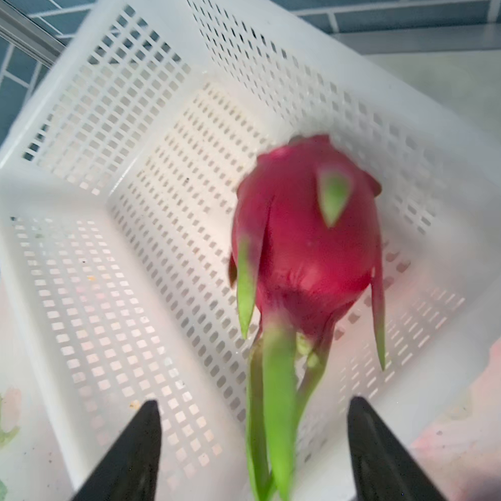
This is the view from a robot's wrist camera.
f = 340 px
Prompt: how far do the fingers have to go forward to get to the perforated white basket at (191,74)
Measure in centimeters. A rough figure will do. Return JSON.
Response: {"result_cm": 33}

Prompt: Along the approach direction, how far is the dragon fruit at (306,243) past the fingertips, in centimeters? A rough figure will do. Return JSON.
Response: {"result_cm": 9}

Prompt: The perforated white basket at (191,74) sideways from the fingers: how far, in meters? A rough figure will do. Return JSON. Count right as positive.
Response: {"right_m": -0.06}

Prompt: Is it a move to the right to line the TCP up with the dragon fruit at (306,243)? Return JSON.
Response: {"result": true}

